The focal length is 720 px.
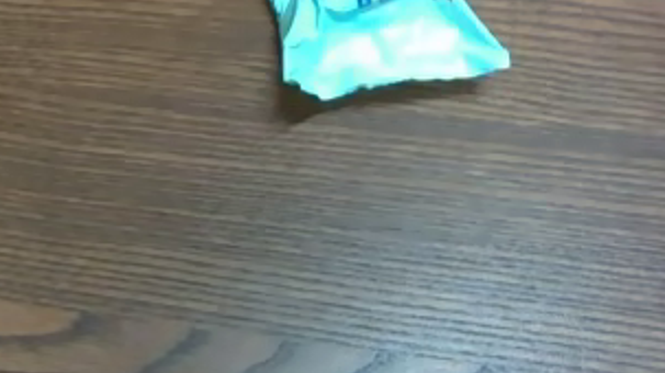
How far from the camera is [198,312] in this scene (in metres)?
0.236

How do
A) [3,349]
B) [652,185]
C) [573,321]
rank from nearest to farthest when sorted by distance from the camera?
[3,349], [573,321], [652,185]

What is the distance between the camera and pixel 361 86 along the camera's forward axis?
0.862 feet

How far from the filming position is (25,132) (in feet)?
0.853

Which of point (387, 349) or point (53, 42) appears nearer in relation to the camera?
point (387, 349)

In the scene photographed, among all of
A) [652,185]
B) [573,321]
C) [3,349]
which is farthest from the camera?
[652,185]

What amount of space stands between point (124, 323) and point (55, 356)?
0.083ft

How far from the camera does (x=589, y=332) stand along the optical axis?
9.67 inches

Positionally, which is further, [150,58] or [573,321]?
[150,58]

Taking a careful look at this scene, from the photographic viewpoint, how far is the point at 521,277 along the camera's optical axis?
0.252 metres

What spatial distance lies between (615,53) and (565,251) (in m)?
0.085

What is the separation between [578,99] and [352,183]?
9.0 centimetres

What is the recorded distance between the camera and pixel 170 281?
240 millimetres

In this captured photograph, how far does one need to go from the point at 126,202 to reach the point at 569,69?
17.3 centimetres

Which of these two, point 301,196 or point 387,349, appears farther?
point 301,196

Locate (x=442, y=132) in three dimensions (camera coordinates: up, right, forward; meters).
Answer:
(0.019, 0.038, 0.273)

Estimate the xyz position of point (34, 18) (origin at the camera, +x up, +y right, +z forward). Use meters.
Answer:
(0.070, -0.124, 0.283)

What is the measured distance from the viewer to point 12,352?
0.736ft

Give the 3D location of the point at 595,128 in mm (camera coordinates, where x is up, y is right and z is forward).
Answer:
(20, 92, 279)

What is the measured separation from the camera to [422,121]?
275mm

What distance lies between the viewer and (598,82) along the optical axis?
0.943 ft

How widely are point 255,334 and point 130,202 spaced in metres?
0.066

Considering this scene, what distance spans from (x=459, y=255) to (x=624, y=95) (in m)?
0.091
